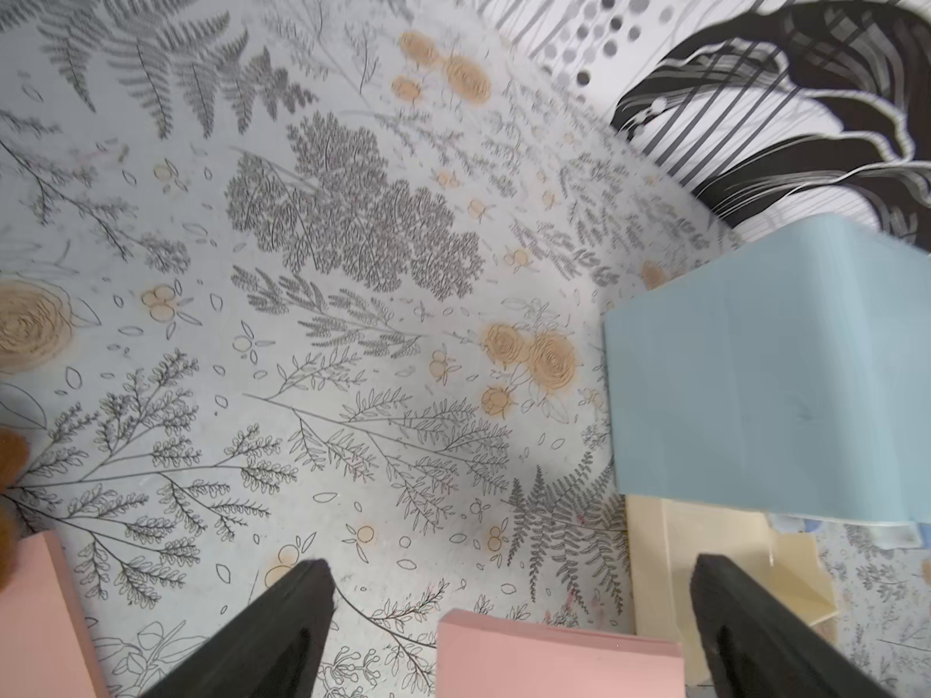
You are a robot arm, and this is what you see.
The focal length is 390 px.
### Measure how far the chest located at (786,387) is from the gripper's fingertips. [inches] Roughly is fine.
7 inches.

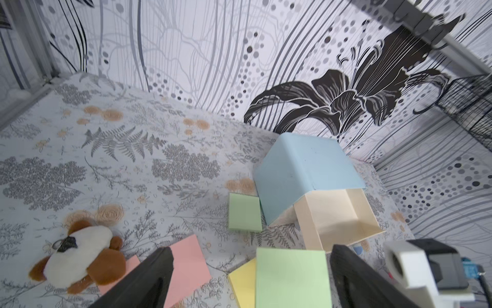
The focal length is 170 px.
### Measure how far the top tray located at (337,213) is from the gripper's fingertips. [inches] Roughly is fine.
12 inches.

